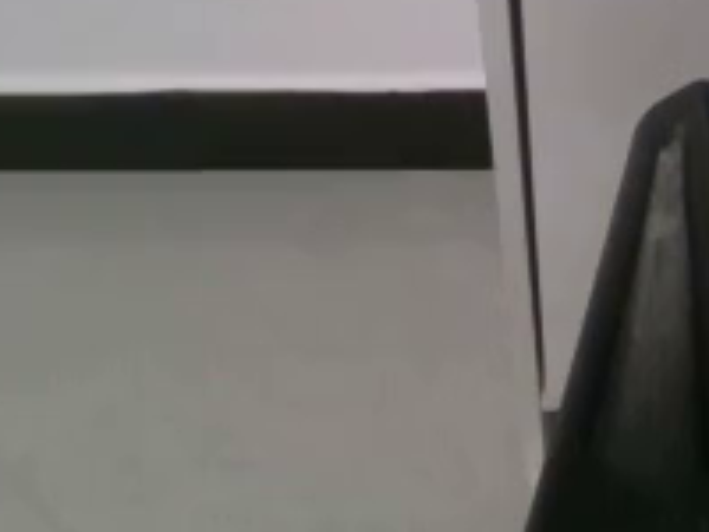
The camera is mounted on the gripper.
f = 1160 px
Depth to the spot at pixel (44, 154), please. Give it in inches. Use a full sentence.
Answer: The spot at pixel (44, 154) is at a depth of 27.0 in.
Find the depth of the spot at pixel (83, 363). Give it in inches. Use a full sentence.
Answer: From the lens, the spot at pixel (83, 363) is about 25.3 in away.
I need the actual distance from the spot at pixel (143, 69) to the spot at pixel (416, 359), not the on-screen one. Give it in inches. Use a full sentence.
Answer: The segment joining the spot at pixel (143, 69) and the spot at pixel (416, 359) has a length of 8.3 in.
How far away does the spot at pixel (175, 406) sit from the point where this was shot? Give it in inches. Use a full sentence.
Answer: The z-distance from the camera to the spot at pixel (175, 406) is 24.4 in.
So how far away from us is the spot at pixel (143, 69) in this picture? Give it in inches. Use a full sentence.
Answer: The z-distance from the camera to the spot at pixel (143, 69) is 25.2 in.
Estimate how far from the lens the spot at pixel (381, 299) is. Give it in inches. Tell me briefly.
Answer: The spot at pixel (381, 299) sits 24.7 in from the camera.
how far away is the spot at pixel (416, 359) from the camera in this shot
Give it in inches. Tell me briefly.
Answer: The spot at pixel (416, 359) sits 23.9 in from the camera.
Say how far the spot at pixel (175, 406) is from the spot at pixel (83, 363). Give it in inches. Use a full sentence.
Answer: The actual distance between the spot at pixel (175, 406) and the spot at pixel (83, 363) is close to 2.2 in.
